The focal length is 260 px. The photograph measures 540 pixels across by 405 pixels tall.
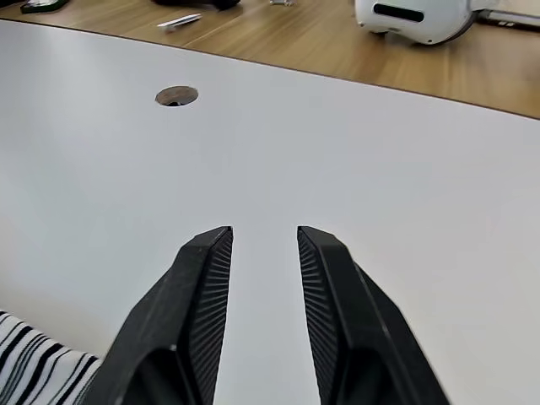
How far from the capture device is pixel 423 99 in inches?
12.49

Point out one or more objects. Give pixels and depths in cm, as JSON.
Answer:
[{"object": "T-shirt", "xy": [35, 371], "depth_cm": 13.3}]

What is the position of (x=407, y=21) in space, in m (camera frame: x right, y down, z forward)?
(0.205, -0.295, 0.384)

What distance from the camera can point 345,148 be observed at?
0.256 meters

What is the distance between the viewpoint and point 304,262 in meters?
0.085

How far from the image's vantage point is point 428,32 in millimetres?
379

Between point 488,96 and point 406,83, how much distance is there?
10.4cm

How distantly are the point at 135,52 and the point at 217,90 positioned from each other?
0.612 ft

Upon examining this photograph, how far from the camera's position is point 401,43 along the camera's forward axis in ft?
1.419

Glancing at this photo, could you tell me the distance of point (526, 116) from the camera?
303mm

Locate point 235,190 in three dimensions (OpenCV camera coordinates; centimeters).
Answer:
(-3.0, -2.3, 21.9)

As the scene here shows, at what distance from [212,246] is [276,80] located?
13.17 inches

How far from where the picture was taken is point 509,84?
34.9cm

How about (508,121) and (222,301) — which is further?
(508,121)

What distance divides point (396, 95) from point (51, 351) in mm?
403

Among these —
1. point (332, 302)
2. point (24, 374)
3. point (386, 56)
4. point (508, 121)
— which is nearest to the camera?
point (332, 302)

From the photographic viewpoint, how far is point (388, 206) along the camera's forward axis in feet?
0.690

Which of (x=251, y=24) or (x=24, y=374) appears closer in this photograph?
(x=24, y=374)
